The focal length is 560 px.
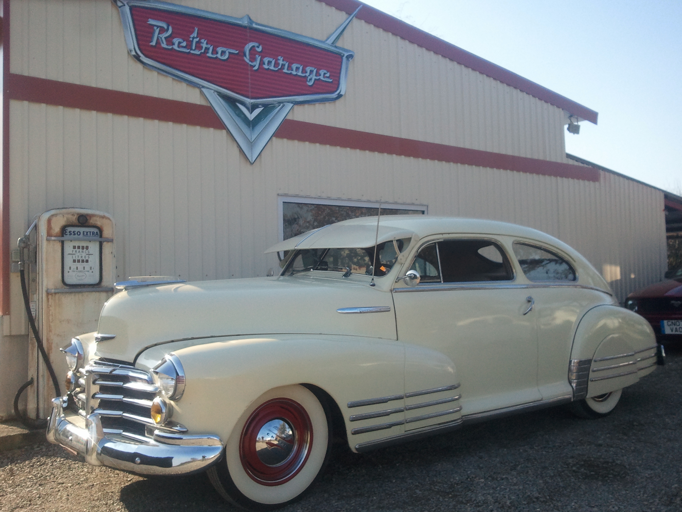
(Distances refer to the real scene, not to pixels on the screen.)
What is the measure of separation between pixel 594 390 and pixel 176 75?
198 inches

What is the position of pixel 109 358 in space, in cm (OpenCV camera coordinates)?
(-129, 57, 310)

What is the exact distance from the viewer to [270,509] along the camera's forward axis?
2.90 metres

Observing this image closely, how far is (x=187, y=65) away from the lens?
19.7 ft

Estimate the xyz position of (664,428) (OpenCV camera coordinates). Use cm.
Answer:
(247, 132, 425)

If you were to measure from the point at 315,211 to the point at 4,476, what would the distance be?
4172 mm

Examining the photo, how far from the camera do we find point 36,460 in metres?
3.96

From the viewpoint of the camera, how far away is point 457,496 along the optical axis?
3.08 m

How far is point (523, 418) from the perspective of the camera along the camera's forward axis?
472 cm

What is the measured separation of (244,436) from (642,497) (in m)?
2.19

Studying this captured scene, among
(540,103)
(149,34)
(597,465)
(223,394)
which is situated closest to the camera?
(223,394)

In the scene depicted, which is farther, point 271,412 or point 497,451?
point 497,451

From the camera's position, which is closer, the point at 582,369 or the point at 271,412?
the point at 271,412

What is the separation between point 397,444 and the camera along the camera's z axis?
3.81 metres

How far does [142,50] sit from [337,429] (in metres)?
4.46

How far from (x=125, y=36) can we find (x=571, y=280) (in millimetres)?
4855

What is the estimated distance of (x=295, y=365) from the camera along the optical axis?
9.53 feet

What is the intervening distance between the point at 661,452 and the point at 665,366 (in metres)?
3.38

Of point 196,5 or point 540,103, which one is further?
point 540,103

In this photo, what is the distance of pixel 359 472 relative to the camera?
11.4 feet

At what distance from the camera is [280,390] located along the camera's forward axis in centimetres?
293

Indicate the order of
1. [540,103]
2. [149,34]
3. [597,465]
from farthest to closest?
[540,103], [149,34], [597,465]

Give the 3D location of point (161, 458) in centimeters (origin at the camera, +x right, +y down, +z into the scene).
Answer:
(-82, 92, 253)
